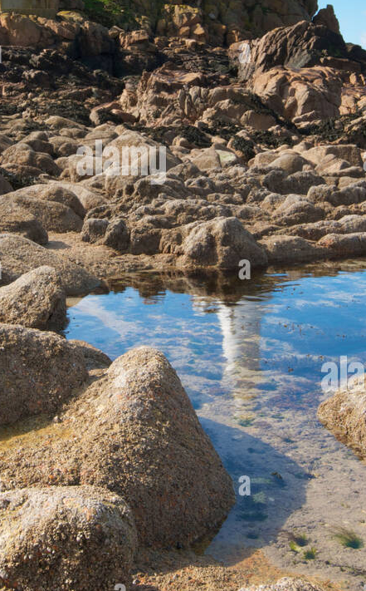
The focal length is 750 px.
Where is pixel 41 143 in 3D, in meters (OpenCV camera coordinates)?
(-3.71, -3.97, 19.18)

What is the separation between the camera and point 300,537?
451cm

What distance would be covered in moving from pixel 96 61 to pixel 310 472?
40392mm

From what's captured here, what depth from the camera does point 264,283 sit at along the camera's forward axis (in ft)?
34.8

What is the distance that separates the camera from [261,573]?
410cm

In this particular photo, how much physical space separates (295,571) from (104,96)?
33.3 meters

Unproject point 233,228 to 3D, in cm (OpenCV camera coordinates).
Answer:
(73, -98, 1098)

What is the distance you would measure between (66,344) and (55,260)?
11.7ft

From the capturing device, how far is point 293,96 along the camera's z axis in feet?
98.9

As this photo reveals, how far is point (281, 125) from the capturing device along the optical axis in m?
27.7

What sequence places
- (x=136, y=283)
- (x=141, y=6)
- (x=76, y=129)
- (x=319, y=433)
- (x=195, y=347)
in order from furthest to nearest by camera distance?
1. (x=141, y=6)
2. (x=76, y=129)
3. (x=136, y=283)
4. (x=195, y=347)
5. (x=319, y=433)

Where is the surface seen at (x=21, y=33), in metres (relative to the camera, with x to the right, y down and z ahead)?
(-9.31, -15.14, 41.63)

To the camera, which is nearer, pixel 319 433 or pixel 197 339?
pixel 319 433

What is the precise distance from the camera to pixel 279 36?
1374 inches

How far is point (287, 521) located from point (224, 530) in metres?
0.41

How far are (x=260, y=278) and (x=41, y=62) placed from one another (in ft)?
103

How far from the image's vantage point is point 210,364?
7344 mm

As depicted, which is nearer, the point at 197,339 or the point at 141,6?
the point at 197,339

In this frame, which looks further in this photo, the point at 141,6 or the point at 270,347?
the point at 141,6

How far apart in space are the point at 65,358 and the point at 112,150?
12975 mm

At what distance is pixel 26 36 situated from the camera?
4158 cm

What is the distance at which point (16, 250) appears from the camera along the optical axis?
27.4 ft

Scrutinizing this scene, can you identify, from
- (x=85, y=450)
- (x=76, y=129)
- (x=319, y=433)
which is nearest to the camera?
(x=85, y=450)
